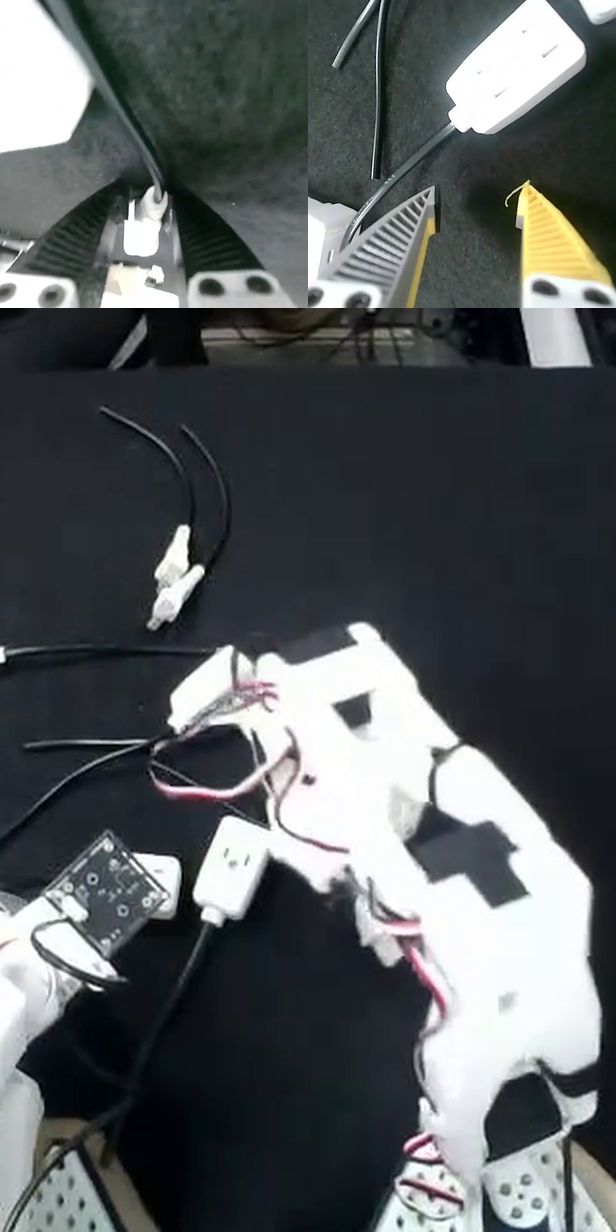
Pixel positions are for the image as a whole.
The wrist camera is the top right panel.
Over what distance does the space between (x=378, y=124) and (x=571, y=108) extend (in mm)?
114

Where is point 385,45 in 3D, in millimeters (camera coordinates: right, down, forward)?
(-48, -68, 182)

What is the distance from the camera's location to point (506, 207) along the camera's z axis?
0.15 m

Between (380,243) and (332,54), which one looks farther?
(332,54)

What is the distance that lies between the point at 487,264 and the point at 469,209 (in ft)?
0.10

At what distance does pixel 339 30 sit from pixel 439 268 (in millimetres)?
172

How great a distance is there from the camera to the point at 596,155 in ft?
0.42

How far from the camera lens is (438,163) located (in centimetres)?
16.6

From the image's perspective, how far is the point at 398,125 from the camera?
0.18 metres

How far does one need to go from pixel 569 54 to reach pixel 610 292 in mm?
84

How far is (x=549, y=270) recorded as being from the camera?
0.281 ft

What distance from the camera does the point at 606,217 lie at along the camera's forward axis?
126 millimetres

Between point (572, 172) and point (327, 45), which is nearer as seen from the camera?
point (572, 172)

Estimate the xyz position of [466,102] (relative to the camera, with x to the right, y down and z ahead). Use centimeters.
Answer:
(0.2, -2.4, 13.5)

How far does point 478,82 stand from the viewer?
132 millimetres

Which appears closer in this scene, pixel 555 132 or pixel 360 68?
pixel 555 132

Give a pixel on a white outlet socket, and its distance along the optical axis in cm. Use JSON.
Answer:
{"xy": [518, 70], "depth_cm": 12.3}

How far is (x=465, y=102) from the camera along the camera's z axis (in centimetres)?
13.5
